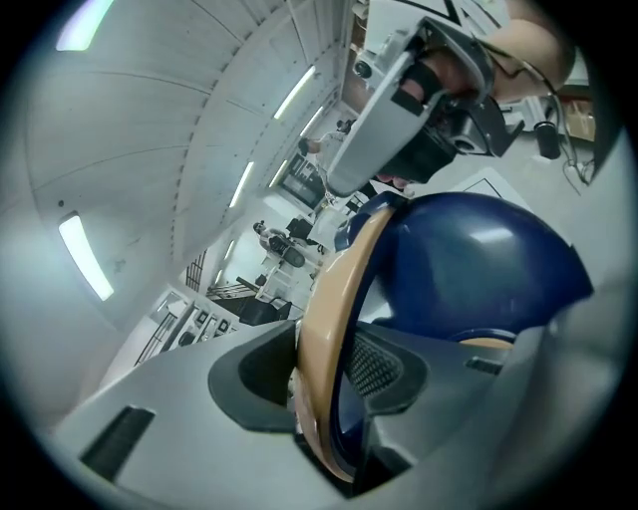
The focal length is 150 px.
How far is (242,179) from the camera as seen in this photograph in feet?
9.396

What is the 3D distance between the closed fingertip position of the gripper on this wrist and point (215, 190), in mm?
3796

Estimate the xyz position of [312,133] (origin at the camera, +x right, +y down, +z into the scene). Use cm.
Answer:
(-17.1, -427.8, 475.8)

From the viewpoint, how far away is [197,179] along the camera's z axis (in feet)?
6.716

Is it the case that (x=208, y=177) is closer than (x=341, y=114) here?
Yes

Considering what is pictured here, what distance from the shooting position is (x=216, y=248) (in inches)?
195.27

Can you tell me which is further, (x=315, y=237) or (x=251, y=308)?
(x=251, y=308)

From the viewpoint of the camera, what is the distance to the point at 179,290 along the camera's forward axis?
240.0 cm

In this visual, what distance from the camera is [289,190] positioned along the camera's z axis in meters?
5.357

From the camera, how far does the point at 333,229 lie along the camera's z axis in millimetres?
1643

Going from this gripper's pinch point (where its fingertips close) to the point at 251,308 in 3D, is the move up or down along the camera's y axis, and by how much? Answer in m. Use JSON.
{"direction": "down", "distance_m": 0.952}

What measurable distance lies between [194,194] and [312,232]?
240.5cm

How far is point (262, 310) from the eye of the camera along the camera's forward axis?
7.585ft

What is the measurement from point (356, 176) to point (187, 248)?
4.314m

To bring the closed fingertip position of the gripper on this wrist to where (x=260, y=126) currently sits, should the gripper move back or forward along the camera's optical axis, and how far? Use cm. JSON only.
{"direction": "forward", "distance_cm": 247.6}

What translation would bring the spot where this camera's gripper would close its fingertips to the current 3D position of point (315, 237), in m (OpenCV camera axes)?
(-0.027, -0.183, 1.526)

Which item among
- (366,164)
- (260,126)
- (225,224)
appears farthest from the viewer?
(225,224)

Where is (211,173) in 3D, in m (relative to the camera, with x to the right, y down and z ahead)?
(-1.985, -1.427, 2.318)

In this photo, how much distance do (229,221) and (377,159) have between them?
5.197 meters

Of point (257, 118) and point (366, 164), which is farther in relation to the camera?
point (257, 118)

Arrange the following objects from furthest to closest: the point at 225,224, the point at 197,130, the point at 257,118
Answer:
1. the point at 225,224
2. the point at 257,118
3. the point at 197,130

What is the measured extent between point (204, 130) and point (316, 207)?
4.562m

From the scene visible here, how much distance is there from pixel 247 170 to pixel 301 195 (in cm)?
284.6

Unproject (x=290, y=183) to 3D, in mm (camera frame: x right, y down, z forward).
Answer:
(-986, -2438, 5271)

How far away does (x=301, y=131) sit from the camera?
4179mm

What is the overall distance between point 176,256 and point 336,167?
3844 mm

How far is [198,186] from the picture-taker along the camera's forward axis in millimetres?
2198
